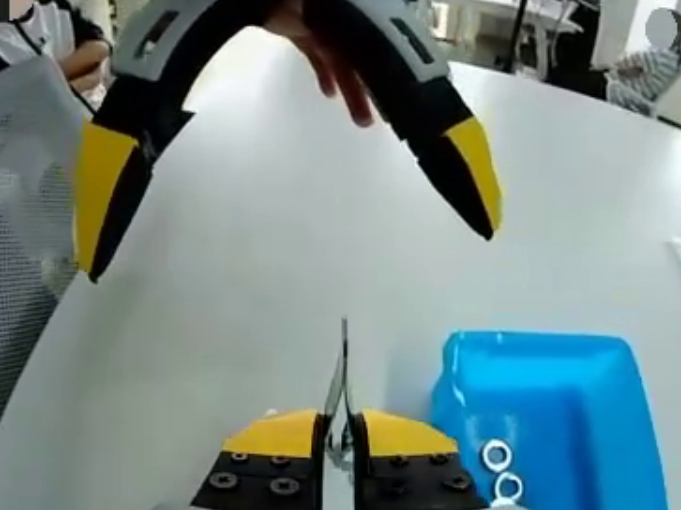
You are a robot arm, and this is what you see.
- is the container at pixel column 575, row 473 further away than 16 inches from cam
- no
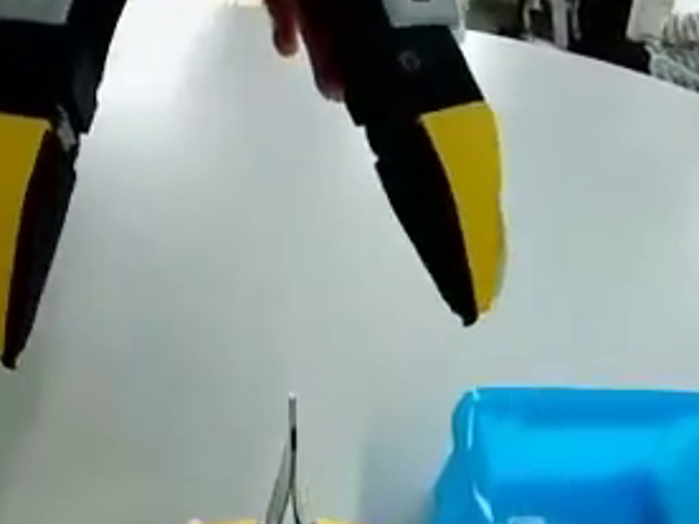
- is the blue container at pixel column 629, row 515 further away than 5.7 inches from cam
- yes
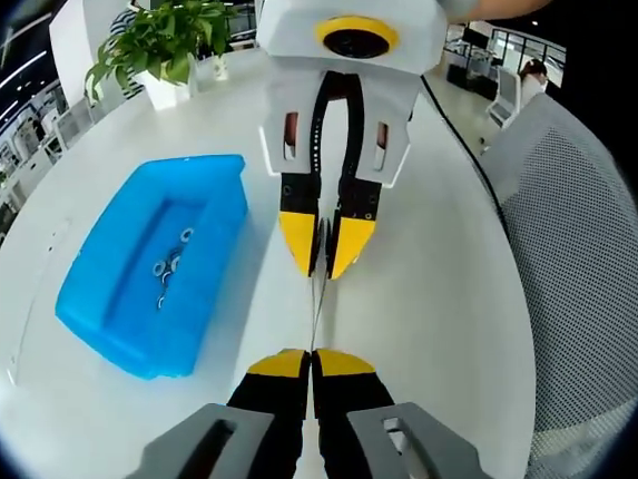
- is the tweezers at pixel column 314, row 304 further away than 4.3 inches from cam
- yes
